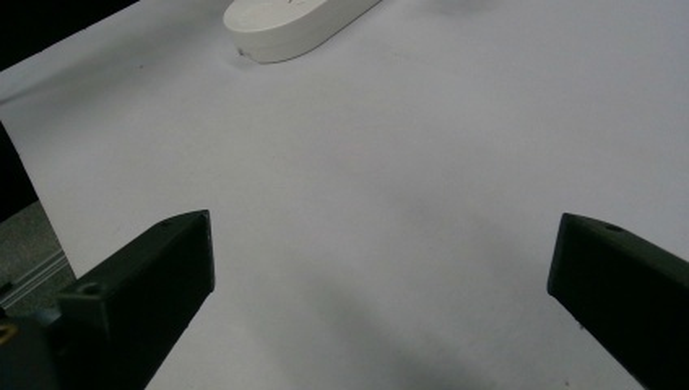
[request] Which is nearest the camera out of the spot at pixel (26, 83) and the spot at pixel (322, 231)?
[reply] spot at pixel (322, 231)
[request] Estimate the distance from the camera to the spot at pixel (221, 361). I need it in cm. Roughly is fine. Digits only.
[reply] 16
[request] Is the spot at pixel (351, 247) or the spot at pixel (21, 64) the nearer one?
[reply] spot at pixel (351, 247)
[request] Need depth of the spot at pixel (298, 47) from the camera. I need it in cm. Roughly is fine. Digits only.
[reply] 29
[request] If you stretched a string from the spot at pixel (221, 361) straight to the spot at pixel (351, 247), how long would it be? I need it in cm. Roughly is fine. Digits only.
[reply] 8
